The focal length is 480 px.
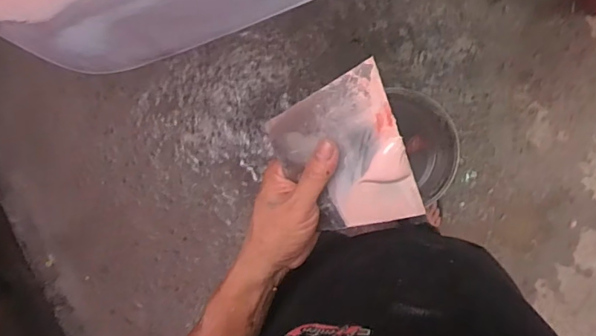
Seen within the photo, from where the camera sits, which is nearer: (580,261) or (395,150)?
(395,150)

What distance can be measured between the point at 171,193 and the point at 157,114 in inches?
9.27

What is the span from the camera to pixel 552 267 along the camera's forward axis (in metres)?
1.39

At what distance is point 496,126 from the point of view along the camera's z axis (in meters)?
1.35

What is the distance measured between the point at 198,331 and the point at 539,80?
4.166 ft

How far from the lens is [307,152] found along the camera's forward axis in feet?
1.27

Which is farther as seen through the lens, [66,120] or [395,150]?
[66,120]

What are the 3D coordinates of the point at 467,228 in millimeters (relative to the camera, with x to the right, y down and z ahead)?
(492, 176, 1381)

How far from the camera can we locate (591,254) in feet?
4.47

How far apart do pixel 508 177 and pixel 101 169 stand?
3.866ft

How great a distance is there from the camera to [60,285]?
1423 millimetres

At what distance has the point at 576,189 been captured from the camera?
4.401ft

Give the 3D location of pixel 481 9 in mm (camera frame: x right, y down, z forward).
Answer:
(521, -449, 1349)

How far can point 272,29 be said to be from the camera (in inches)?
54.70

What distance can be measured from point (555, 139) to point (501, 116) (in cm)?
16.7

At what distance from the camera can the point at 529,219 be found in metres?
1.37

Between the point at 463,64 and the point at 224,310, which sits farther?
the point at 463,64

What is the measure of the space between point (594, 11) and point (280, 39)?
880mm

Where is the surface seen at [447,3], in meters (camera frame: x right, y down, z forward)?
(0.424, -0.468, 1.354)

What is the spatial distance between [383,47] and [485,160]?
43.5 cm

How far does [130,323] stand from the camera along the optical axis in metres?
1.47
